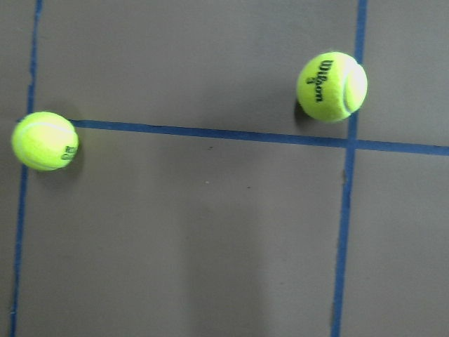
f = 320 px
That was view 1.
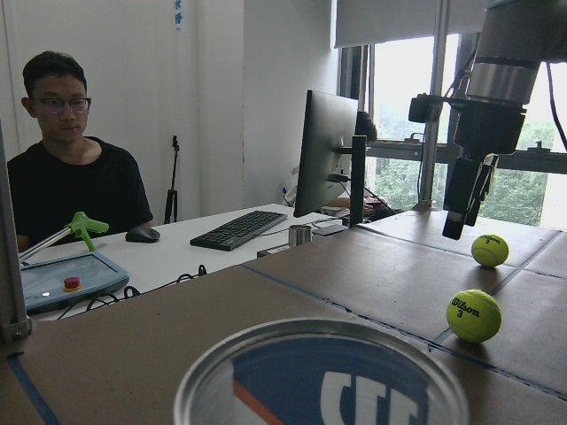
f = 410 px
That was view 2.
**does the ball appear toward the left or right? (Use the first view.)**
Right

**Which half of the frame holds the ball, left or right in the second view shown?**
Right

